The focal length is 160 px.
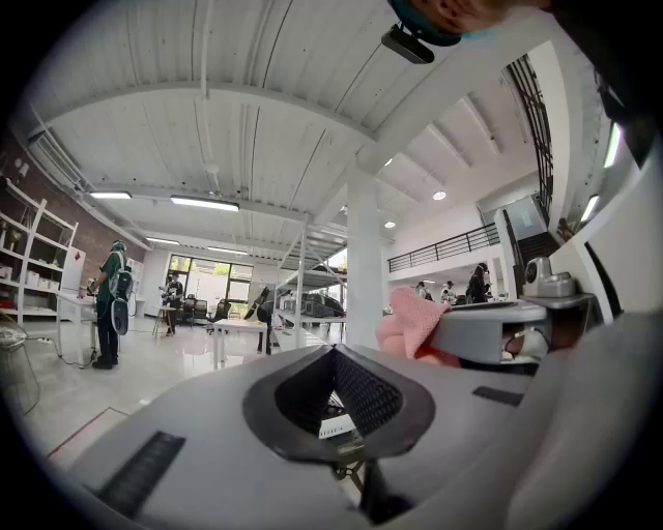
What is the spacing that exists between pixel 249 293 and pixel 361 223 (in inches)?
184.39

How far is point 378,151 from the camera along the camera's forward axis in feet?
4.495

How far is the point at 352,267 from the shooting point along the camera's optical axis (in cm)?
140.0

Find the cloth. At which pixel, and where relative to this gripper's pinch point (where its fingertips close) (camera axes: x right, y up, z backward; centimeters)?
[412,322], offset (5.3, 1.1, 0.4)

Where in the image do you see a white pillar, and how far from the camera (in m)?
(365,270), 1.318 m

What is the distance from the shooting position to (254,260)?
497.6 cm

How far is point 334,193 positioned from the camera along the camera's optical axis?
2146 millimetres

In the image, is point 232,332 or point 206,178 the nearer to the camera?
point 206,178

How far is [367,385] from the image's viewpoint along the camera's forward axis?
0.223ft

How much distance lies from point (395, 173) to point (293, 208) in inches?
105.97

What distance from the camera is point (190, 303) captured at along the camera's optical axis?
3.867m

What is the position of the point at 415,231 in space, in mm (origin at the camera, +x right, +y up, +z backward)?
(3705, 1530, -6346)

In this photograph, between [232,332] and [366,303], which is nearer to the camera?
[366,303]

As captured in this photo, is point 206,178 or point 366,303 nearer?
point 366,303

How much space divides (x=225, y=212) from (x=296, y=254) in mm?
2063

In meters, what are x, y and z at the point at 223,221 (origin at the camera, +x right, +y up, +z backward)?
(-2.503, 1.036, -3.105)

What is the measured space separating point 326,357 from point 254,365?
4.5cm

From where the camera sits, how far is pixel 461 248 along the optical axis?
4.833m

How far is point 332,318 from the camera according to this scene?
54.24 inches
